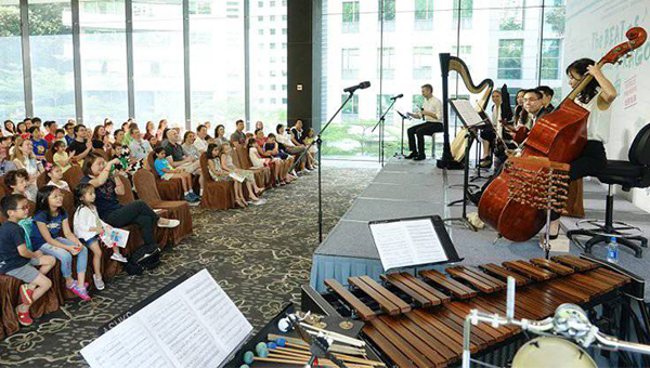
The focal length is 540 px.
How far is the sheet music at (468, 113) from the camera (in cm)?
499.2
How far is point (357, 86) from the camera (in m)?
5.57
